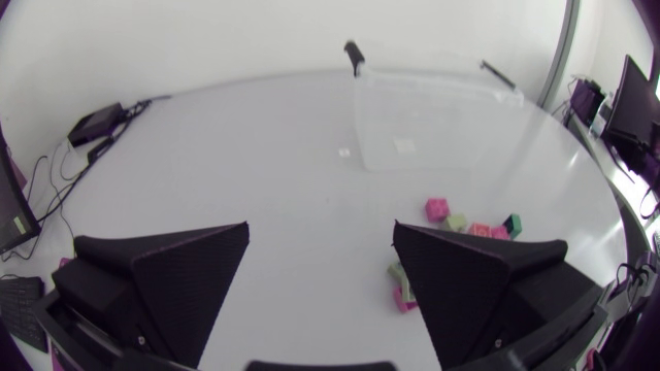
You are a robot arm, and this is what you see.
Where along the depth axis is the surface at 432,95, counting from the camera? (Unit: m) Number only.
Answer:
0.261
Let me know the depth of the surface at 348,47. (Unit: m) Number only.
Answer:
0.329
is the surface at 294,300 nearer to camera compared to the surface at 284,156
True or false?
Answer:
true
